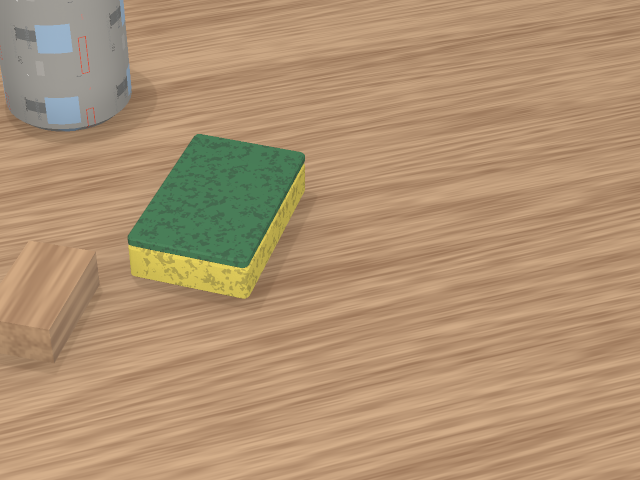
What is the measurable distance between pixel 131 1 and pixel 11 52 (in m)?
0.192

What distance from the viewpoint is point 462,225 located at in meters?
0.841

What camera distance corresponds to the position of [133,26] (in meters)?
1.028

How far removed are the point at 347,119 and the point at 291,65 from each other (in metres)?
0.080

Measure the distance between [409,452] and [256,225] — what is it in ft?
0.563

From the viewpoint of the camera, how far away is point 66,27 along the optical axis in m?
0.864

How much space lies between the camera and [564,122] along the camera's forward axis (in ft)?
3.054

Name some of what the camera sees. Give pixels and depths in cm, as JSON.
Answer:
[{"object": "sponge", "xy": [218, 216], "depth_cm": 79.8}]

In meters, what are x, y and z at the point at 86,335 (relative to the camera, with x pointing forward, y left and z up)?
(0.761, 0.129, -0.053)

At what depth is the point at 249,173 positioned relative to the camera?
83.1 cm

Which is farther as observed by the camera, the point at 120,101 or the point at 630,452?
the point at 120,101

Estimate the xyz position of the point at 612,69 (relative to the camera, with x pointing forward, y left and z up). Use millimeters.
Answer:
(985, -210, 122)

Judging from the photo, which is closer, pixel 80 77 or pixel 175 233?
pixel 175 233

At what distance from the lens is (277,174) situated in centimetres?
83.1

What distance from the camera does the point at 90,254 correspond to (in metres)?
0.778

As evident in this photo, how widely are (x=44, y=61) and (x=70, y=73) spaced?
1.8 centimetres

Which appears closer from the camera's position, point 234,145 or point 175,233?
point 175,233

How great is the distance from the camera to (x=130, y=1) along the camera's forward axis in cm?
105.8
